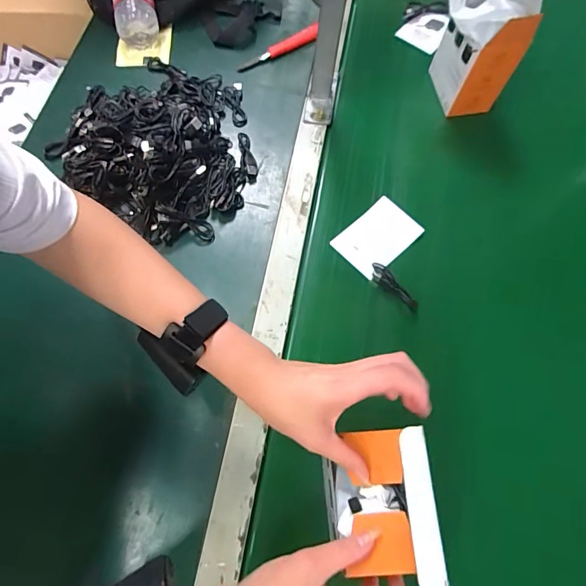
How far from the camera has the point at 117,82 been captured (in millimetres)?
591

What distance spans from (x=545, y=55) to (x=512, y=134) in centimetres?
18.9

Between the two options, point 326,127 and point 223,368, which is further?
point 326,127

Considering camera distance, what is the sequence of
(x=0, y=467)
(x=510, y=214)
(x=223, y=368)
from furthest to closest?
(x=510, y=214), (x=0, y=467), (x=223, y=368)

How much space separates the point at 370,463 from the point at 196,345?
0.169m

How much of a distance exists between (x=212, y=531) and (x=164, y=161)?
1.369ft

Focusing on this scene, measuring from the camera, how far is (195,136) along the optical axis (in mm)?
496

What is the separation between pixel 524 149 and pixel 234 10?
1.780ft

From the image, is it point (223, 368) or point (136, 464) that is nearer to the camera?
point (223, 368)

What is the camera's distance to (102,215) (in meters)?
0.304

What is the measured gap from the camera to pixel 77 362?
1.764ft

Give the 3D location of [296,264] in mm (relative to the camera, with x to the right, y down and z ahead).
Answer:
(3, -36, 496)

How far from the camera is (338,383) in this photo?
29.9cm

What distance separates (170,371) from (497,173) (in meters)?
0.641

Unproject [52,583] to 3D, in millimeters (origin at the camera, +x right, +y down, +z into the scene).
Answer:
(-261, 315, 414)

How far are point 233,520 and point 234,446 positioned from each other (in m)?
0.068

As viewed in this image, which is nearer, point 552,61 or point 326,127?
point 326,127

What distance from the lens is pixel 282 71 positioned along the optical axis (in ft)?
2.040

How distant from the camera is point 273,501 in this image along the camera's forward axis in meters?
0.518

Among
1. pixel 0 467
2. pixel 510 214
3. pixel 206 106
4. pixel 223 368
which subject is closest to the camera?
pixel 223 368

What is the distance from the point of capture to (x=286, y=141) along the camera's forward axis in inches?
22.49

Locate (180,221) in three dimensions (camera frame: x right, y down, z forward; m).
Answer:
(-0.141, -0.089, 0.482)

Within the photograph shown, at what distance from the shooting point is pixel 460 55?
1.800 ft
